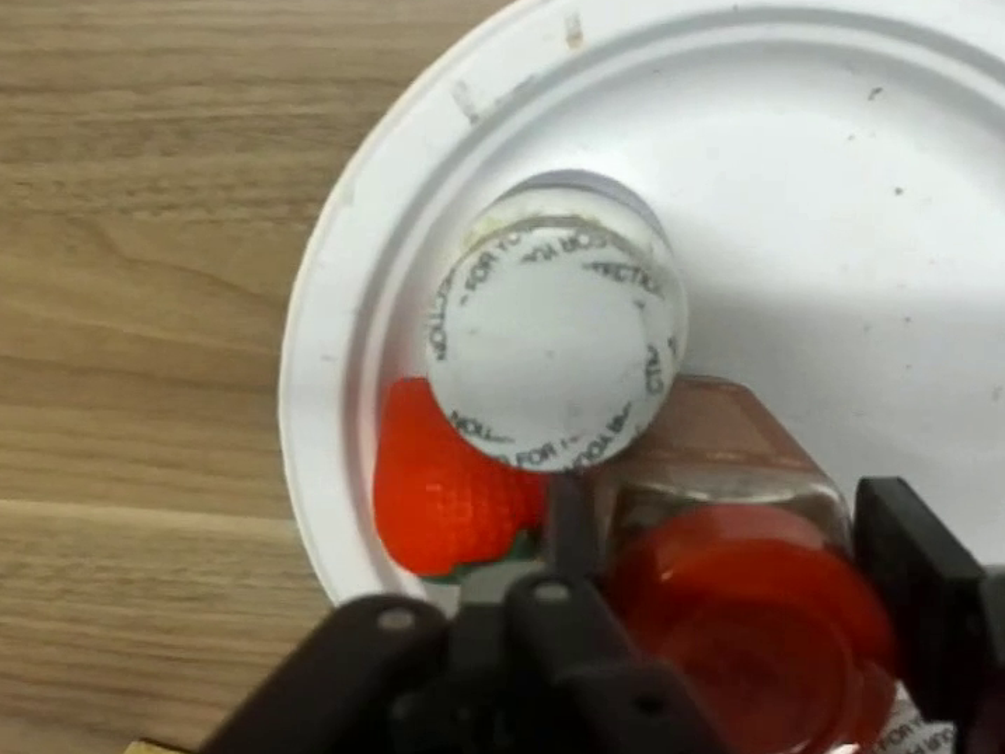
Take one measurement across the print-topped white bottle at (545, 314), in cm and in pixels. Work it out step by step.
Actual span ~ 3.9 cm
Edges: (451, 267), (673, 378)
Span in the image = sqrt((673 - 451)**2 + (378 - 267)**2) = 248 px
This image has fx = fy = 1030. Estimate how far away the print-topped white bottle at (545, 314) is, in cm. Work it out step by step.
Depth = focal length * actual span / span in the image = 1030 * 3.9 / 248 = 16.2 cm
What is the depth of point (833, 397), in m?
0.244
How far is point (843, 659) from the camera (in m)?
0.140
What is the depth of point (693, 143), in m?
0.226
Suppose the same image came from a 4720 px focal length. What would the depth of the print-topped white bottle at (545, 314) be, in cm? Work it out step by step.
Depth = focal length * actual span / span in the image = 4720 * 3.9 / 248 = 74.2 cm
